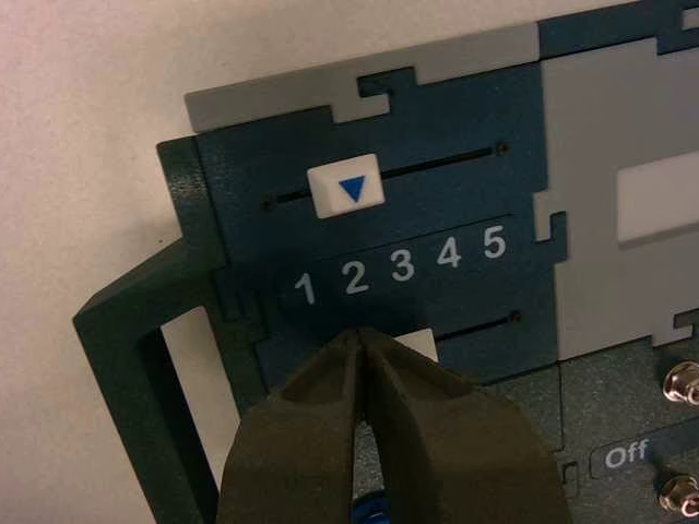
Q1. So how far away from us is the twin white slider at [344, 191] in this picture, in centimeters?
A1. 12.0

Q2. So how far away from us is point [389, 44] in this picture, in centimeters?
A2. 21.0

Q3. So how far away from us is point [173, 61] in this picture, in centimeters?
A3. 19.5

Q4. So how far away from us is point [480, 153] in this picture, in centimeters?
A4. 14.1

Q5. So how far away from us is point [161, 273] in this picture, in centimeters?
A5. 13.2

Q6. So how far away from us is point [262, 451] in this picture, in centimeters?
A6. 7.2

